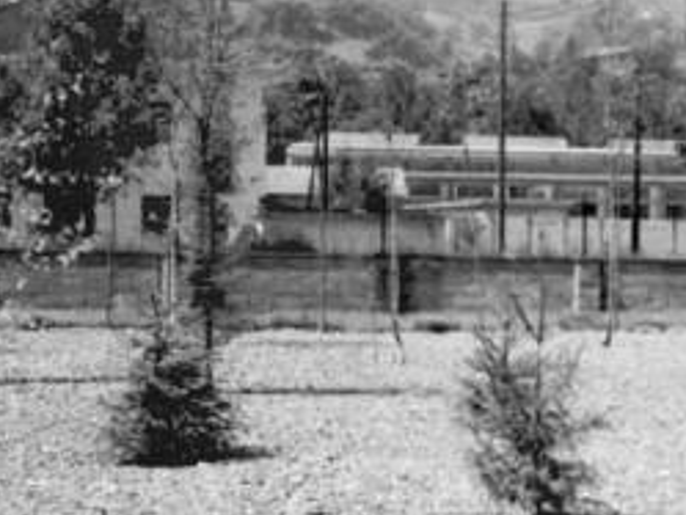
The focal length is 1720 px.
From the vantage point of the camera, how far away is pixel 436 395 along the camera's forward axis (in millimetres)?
22007

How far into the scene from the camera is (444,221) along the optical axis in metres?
60.0

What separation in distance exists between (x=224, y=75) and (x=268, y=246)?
1021 inches

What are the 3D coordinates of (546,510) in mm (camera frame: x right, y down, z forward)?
(1467, 1830, 12331)

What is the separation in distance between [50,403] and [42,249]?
1079 centimetres

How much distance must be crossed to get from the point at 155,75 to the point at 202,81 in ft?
8.37

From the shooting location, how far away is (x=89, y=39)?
208 feet

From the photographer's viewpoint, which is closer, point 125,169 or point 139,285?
point 139,285

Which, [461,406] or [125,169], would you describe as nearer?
[461,406]

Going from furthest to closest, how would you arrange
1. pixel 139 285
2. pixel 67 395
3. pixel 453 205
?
1. pixel 453 205
2. pixel 139 285
3. pixel 67 395

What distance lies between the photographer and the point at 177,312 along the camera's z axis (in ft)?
53.8

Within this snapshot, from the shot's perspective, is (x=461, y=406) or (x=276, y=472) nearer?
(x=461, y=406)

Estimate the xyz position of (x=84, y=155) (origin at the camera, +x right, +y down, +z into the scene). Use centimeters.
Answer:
(-863, -342, 5889)

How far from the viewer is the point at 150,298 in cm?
1638

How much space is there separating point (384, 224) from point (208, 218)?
3099cm

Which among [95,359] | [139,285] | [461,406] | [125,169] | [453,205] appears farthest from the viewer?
[453,205]

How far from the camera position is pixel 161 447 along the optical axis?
16.1 meters

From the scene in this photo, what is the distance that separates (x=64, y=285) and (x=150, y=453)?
23406 mm

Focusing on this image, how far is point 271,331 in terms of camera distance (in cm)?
3394

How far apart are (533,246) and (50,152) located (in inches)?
632

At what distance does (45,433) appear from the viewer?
1804 cm

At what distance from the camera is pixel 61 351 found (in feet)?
95.4

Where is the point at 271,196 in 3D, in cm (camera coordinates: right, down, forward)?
(-326, -279, 7997)
